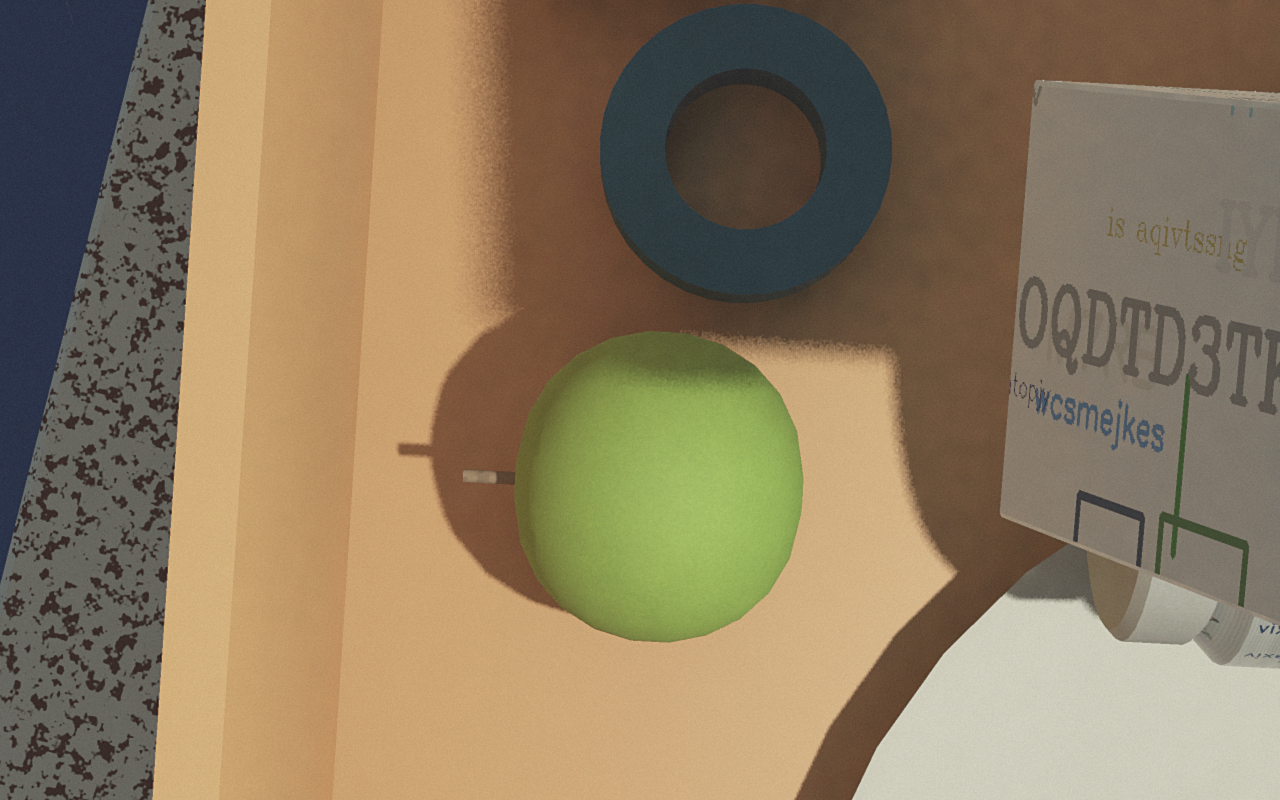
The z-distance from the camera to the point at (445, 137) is 59cm.
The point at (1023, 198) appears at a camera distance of 59cm.
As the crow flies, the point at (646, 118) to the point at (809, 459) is 8cm.
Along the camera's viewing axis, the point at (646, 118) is 57cm out.
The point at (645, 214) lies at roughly 57cm from the camera.
